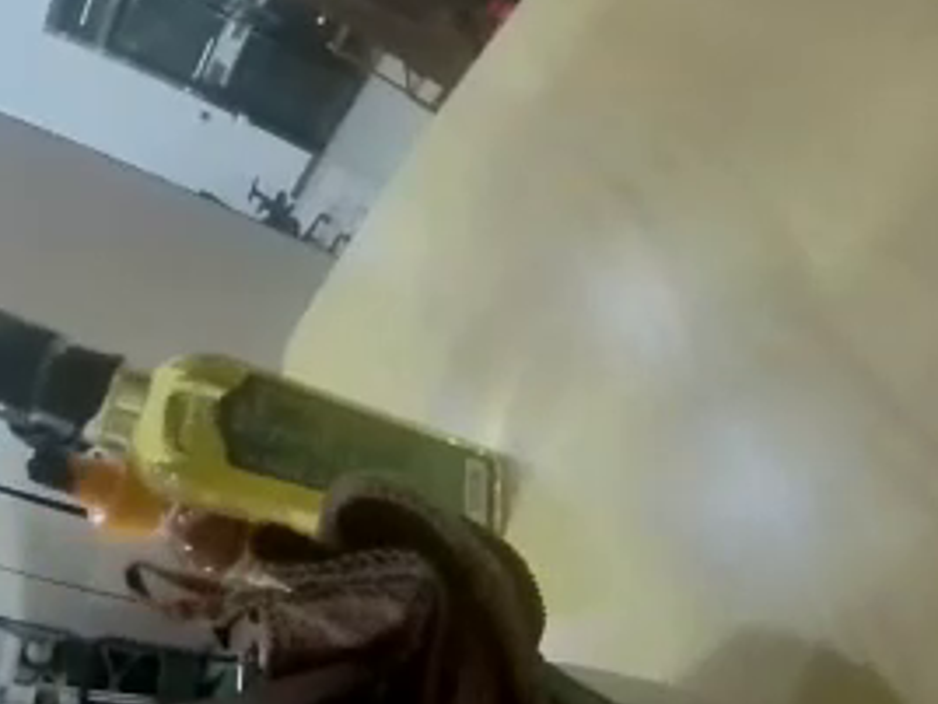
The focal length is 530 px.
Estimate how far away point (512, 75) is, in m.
0.362
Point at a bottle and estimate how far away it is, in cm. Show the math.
Position in the image: (236, 439)
Edge pixels: (216, 510), (245, 366)
Apparent size = √((245 - 216)² + (510 - 366)²) = 147 px
Actual size ≈ 5.2 cm
Distance from the camera = focal length × actual size / apparent size = 530 × 5.2 / 147 = 18.7 cm
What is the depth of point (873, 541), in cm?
11.2
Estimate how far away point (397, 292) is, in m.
0.397
